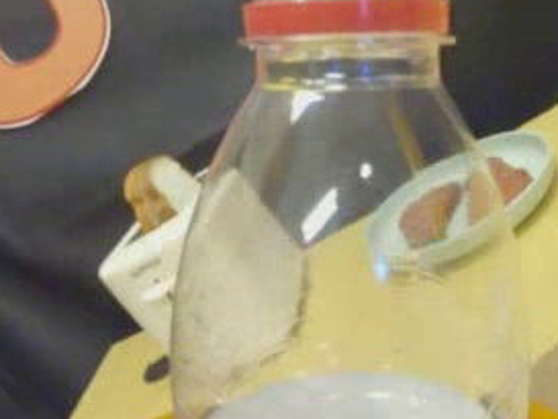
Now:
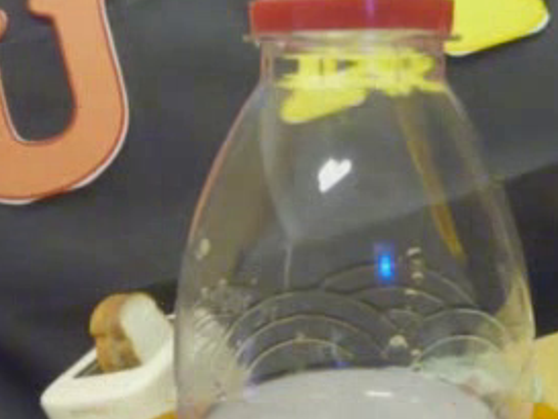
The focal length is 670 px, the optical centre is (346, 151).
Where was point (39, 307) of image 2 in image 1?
[73, 217]
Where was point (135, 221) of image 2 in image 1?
[138, 100]
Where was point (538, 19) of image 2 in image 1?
out of view
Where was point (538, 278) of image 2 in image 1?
[528, 73]
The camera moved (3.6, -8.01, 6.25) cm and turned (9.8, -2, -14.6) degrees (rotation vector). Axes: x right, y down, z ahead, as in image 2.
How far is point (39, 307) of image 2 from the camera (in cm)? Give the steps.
In image 1: (73, 217)
Lens distortion: too large to triangulate
Depth ~ 75.7 cm
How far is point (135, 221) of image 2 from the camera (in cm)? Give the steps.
In image 1: (138, 100)
Lens distortion: too large to triangulate
Depth ~ 75.9 cm
